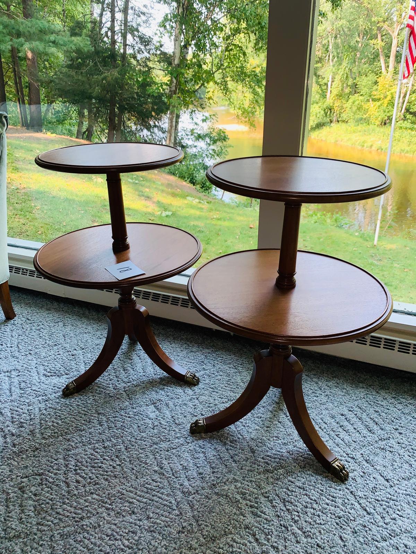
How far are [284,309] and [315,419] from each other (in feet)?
1.96

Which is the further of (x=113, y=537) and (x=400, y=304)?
(x=400, y=304)

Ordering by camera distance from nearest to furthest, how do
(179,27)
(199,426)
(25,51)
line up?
1. (199,426)
2. (179,27)
3. (25,51)

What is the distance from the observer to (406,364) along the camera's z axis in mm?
1785

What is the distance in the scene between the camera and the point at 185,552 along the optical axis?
1.19m

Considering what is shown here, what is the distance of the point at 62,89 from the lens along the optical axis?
85.1 inches

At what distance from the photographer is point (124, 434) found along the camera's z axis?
1565 millimetres

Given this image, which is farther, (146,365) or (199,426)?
(146,365)

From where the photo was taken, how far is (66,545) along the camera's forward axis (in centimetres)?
120

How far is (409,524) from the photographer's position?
4.13ft

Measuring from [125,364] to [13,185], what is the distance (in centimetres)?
134

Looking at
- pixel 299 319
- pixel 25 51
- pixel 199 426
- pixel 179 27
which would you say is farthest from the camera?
pixel 25 51

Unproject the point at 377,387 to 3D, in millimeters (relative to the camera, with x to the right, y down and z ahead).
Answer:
(688, 451, 1782)

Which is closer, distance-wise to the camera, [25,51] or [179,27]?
[179,27]

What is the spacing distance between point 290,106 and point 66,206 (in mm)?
1375

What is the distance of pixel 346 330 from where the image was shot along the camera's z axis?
1155mm

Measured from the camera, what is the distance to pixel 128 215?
228cm

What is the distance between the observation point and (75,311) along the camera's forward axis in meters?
2.36

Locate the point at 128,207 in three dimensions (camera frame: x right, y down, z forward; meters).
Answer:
(-0.41, -0.36, 2.26)

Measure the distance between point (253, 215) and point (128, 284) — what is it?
0.80 meters

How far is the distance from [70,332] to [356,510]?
1.48 m

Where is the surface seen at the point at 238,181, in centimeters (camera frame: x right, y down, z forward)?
(8, -25, 115)

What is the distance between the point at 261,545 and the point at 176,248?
100 centimetres
